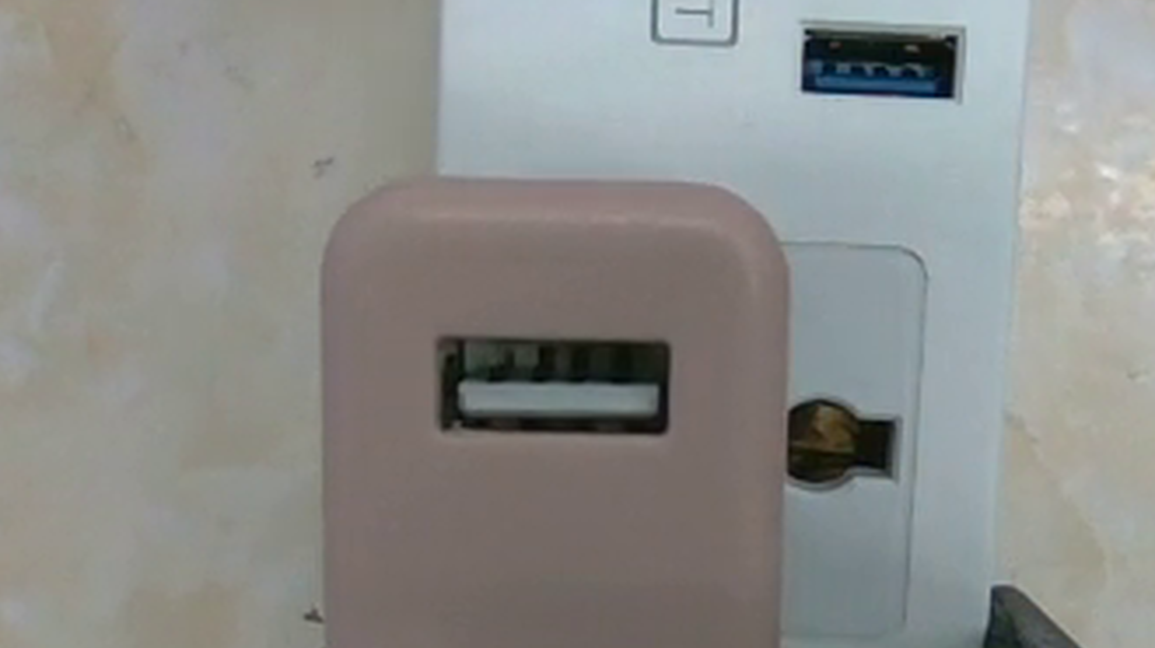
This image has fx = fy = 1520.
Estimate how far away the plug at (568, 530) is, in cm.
8.1
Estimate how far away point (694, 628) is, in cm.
8.2
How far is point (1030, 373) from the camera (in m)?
0.191
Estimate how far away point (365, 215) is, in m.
0.081
